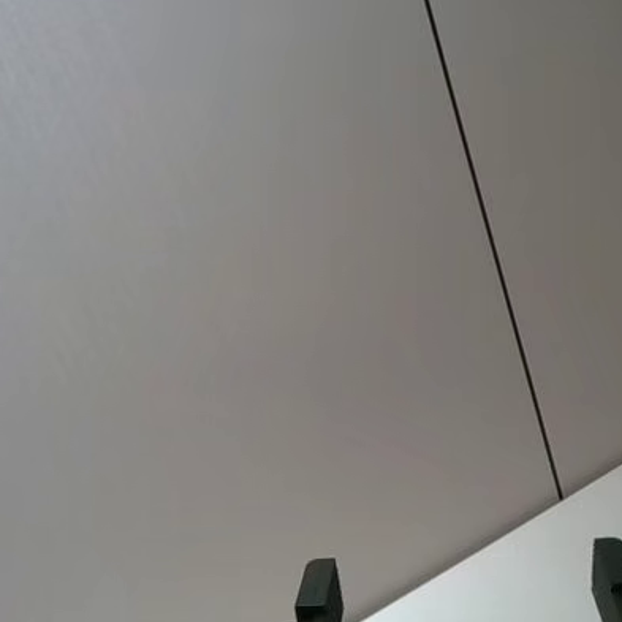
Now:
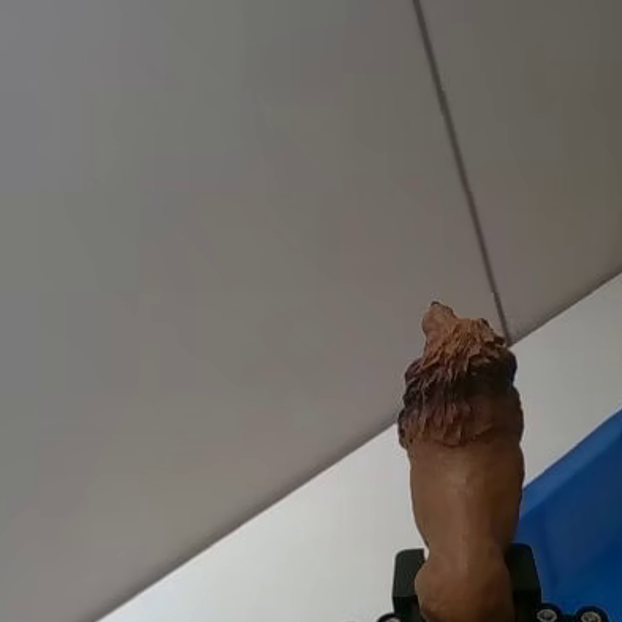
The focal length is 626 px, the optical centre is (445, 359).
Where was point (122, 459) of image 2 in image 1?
[176, 601]
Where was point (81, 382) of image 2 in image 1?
[148, 528]
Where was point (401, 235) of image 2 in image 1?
[453, 395]
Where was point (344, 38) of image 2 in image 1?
[408, 225]
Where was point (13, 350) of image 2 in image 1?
[94, 499]
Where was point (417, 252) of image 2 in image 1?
[468, 411]
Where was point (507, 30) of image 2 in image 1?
[562, 209]
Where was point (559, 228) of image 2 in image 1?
[614, 386]
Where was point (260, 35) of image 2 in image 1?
[333, 226]
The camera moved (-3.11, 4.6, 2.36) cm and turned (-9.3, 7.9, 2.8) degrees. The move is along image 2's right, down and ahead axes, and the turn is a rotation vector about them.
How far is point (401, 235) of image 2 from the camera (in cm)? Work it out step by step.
Same point in image 1: (453, 395)
Lens distortion: small
With the camera's turn undone = (453, 395) rotated by (9.3, -7.9, -2.8) degrees = (365, 295)
Shift in y = 295 − 235 = 60 px
Pixels from centre = 295 − 359 = -64 px
Depth = (focal length × move down − pixels from centre × move ahead) ÷ shift = (626 × 4.6 − (-64) × 2.36) ÷ 60 = (2879.6 − (-151.04)) ÷ 60 = 3030.64 ÷ 60 = 50.5 cm
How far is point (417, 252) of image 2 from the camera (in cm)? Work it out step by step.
Same point in image 1: (468, 411)
Lens distortion: small
With the camera's turn undone = (468, 411) rotated by (9.3, -7.9, -2.8) degrees = (381, 310)
Shift in y = 310 − 252 = 58 px
Pixels from centre = 310 − 359 = -49 px
Depth = (focal length × move down − pixels from centre × move ahead) ÷ shift = (626 × 4.6 − (-49) × 2.36) ÷ 58 = (2879.6 − (-115.64)) ÷ 58 = 2995.24 ÷ 58 = 51.6 cm
